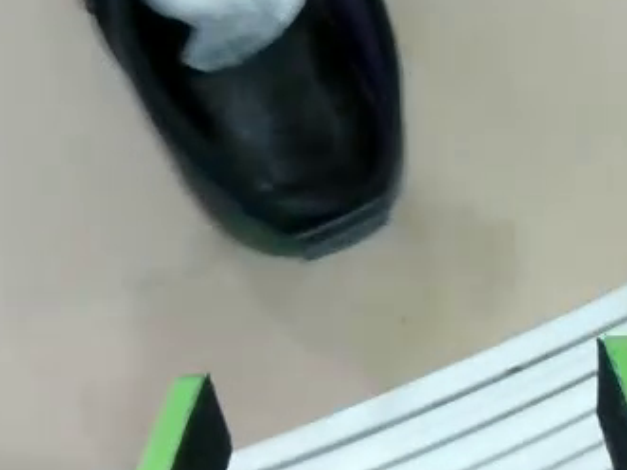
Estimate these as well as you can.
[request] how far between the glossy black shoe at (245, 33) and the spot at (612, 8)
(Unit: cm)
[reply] 17.3 cm
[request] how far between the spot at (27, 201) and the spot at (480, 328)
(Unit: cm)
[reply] 19.6 cm
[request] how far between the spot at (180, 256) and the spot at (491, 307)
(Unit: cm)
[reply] 13.3 cm
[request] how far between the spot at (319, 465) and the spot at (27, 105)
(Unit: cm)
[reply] 30.8 cm
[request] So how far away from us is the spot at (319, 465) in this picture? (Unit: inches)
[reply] 17.8 in
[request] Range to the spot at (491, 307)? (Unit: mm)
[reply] 290 mm
